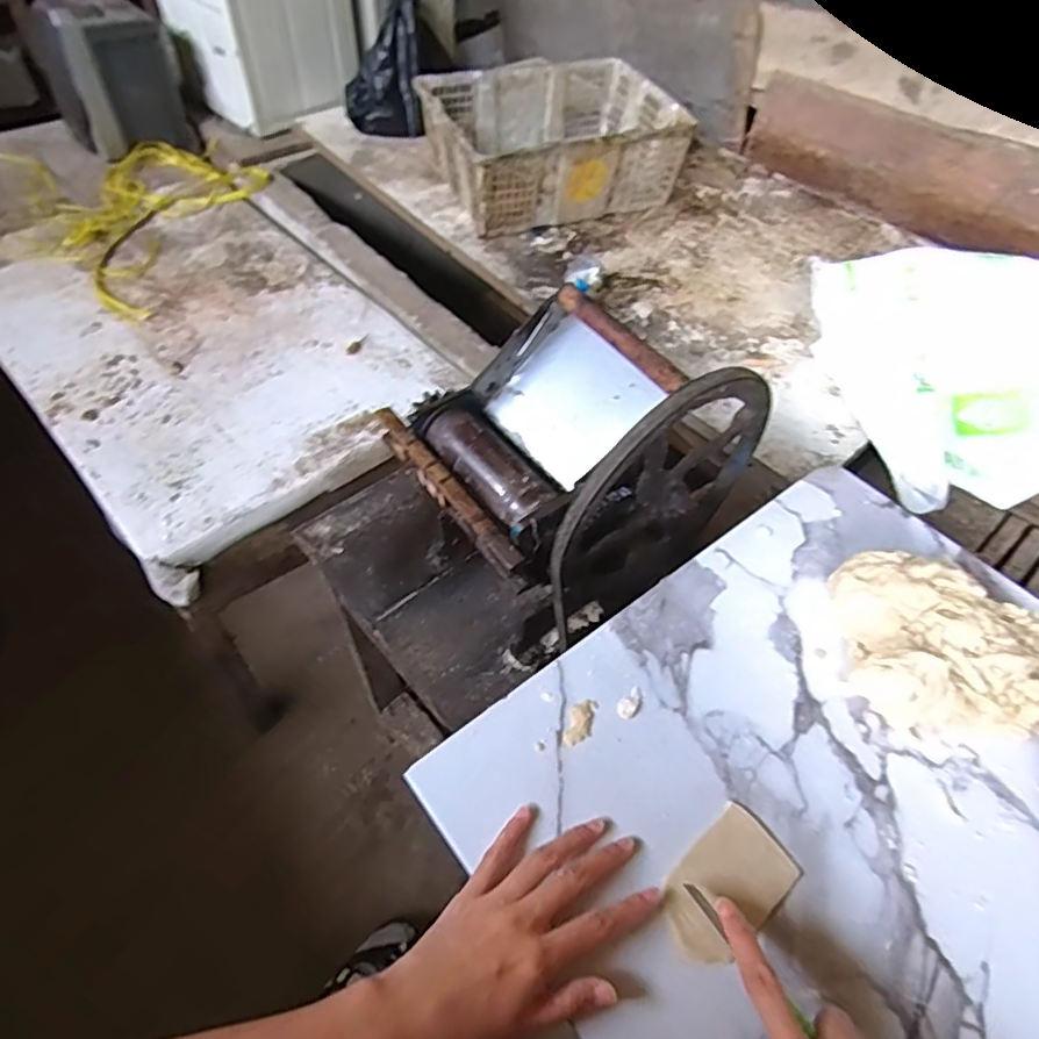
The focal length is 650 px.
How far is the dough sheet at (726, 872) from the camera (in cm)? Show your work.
Endpoints: (772, 833), (677, 942)
Real size: about 8.9 cm
Apparent size = sqrt((772 - 677)^2 + (942 - 833)^2) = 145 px
Depth = focal length * real size / apparent size = 650 * 8.9 / 145 = 39.9 cm
